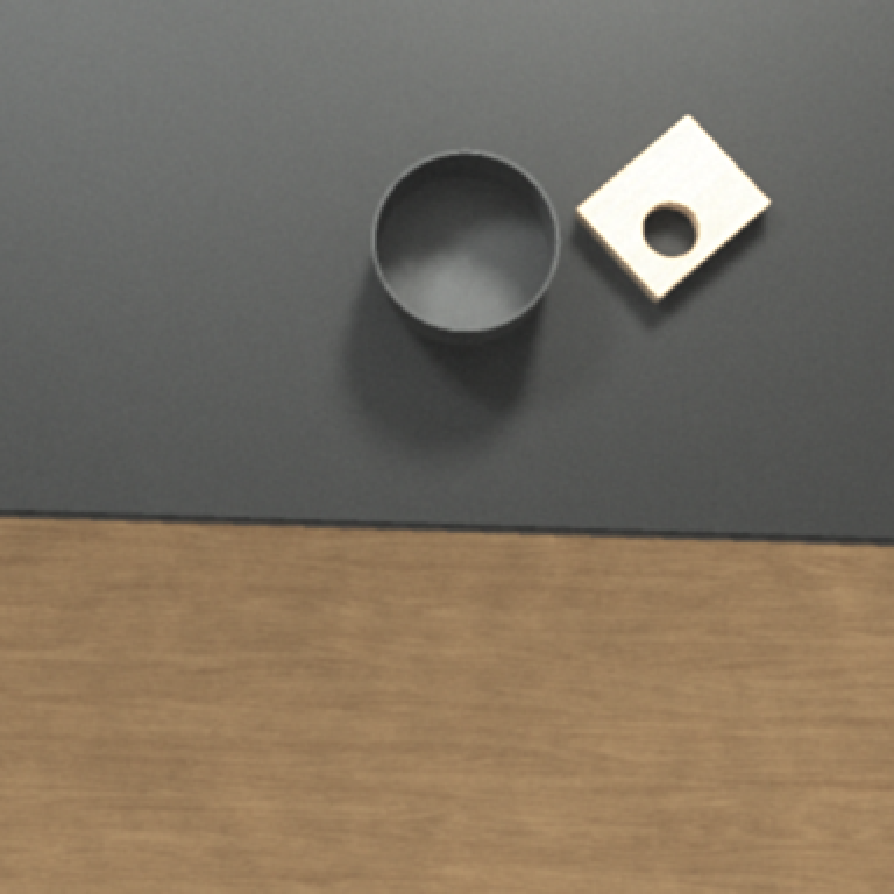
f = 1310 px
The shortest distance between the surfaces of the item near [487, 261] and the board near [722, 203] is 1.8 centimeters.
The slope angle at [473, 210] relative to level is 0 deg.
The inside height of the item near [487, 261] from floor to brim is 3.2 centimeters.
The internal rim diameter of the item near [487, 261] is 9.3 centimeters.
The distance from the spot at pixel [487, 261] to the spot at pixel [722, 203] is 12.8 centimeters.
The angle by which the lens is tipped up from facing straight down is 9 deg.
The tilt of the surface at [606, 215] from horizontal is 1 deg.
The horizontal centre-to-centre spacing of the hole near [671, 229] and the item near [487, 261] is 11.0 centimeters.
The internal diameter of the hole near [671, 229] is 3.2 centimeters.
